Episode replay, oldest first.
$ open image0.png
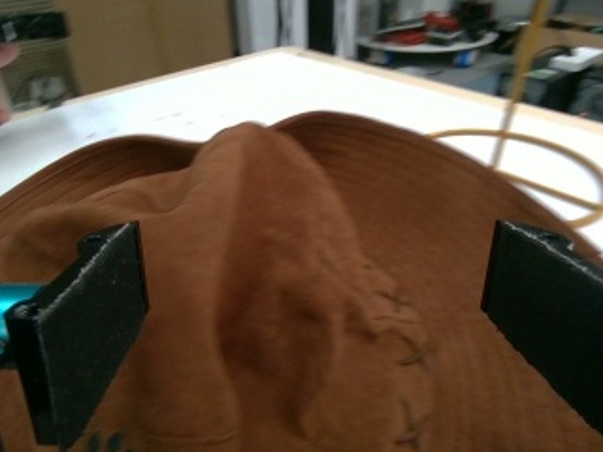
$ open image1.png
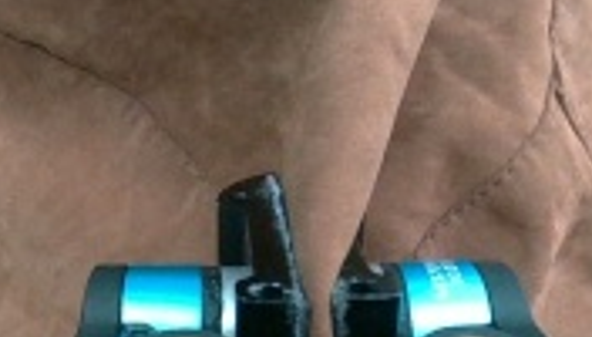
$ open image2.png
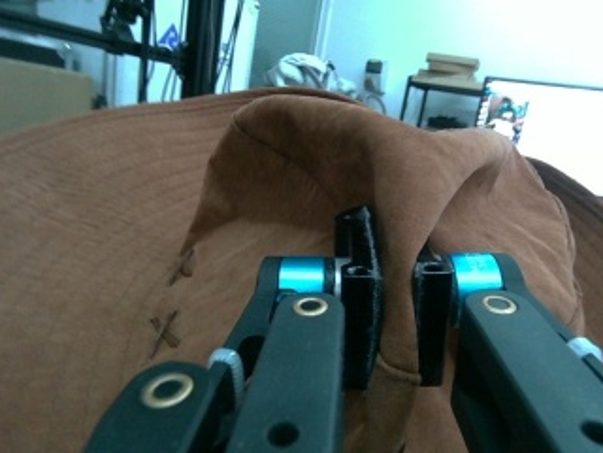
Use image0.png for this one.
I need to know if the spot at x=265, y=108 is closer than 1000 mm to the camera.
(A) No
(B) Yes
B
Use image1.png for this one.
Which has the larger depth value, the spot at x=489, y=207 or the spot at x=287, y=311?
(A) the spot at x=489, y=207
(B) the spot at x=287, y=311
A
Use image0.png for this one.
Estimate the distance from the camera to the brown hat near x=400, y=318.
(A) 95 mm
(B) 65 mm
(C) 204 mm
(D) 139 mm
C
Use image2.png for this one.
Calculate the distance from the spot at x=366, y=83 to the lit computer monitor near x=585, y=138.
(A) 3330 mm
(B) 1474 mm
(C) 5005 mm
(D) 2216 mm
D
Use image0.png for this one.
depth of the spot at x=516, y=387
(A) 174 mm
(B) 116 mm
A
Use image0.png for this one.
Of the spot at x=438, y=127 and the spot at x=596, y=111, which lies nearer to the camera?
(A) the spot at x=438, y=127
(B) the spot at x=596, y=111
A
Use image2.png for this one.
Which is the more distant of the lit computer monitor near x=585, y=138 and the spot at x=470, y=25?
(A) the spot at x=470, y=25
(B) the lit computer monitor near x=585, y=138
A
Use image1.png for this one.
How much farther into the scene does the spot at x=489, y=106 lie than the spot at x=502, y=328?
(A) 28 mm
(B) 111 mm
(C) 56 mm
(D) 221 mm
C
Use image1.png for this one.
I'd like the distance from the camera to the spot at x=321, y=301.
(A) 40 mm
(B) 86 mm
B
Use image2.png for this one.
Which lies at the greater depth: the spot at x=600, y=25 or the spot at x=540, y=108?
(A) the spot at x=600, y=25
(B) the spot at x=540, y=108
A
